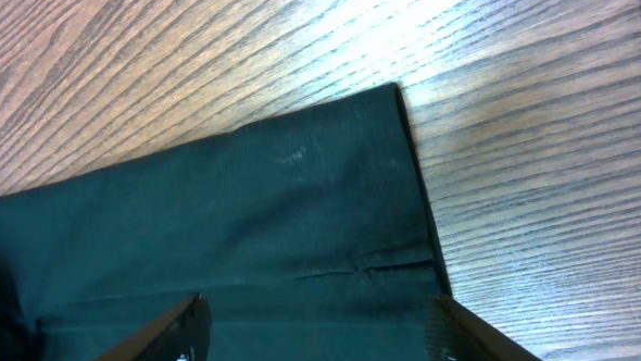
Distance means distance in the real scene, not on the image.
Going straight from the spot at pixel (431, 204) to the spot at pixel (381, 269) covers 5 cm.
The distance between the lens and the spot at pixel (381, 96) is 18 cm.
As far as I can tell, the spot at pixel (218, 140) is 21 cm from the camera.
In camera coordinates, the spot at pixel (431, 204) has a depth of 19 cm.
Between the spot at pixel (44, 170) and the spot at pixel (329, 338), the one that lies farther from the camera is the spot at pixel (44, 170).
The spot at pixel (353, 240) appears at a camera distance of 21 cm.
